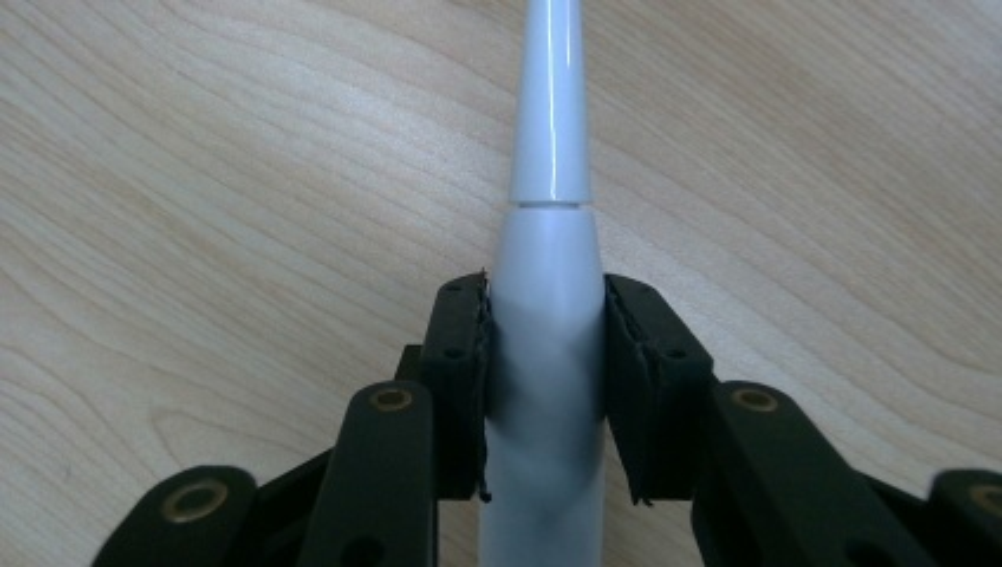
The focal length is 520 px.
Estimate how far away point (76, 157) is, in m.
0.131
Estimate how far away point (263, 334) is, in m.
0.130
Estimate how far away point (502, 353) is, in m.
0.091
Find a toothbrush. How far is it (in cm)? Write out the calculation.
Pixel: (539, 518)
Opposite edges: (493, 281), (601, 286)
Apparent size = √((601 - 493)² + (286 - 281)²) = 108 px
Real size ≈ 1.9 cm
Depth = focal length × real size / apparent size = 520 × 1.9 / 108 = 9.1 cm
